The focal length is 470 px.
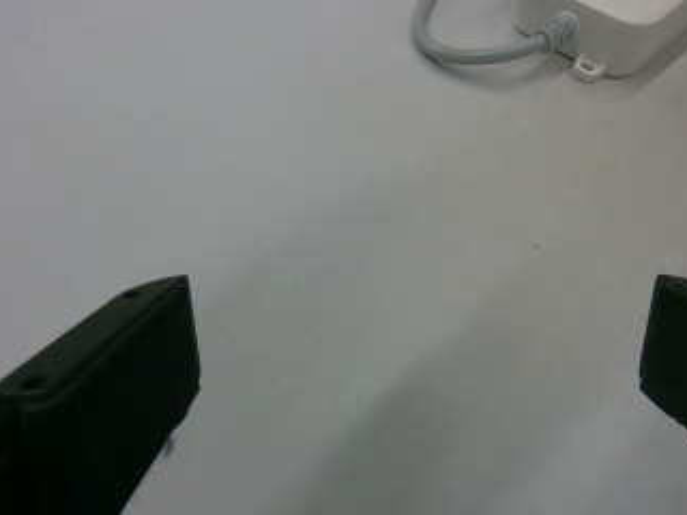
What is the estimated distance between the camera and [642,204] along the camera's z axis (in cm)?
17.4

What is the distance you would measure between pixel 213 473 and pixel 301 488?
0.028 m

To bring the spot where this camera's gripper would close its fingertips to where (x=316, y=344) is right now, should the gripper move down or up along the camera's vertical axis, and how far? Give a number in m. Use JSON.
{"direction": "down", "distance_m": 0.023}

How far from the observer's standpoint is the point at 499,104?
8.42 inches

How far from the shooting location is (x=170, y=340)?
80 millimetres

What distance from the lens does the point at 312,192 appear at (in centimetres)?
20.1

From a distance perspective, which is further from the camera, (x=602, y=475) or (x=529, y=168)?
(x=529, y=168)

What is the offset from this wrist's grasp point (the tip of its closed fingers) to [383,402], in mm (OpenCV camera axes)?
(-6, 40, 39)

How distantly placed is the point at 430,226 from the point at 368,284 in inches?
1.38

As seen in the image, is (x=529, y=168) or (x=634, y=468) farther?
(x=529, y=168)

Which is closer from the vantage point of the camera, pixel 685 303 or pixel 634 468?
pixel 685 303

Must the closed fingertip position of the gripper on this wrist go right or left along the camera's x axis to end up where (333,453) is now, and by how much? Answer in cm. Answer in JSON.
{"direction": "left", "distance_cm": 2.2}

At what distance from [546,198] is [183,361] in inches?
6.06

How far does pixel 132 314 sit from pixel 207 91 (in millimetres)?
199

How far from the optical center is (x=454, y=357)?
155 mm

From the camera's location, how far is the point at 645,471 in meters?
0.129

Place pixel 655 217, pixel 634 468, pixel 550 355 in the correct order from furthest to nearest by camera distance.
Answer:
pixel 655 217
pixel 550 355
pixel 634 468

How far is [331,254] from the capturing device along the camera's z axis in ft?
0.603

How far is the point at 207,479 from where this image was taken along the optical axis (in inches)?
5.80

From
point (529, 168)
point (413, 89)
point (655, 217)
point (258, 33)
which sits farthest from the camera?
point (258, 33)

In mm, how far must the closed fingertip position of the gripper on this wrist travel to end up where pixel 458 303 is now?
58

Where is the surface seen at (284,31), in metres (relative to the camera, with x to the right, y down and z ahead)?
(-0.033, -0.128, 0.266)

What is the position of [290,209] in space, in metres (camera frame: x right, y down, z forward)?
(-0.022, -0.020, 0.198)

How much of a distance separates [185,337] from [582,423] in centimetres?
12.1

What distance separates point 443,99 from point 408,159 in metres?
0.042

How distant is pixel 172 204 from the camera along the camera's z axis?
0.208m

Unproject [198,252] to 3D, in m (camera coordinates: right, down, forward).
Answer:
(-0.058, -0.002, 0.193)
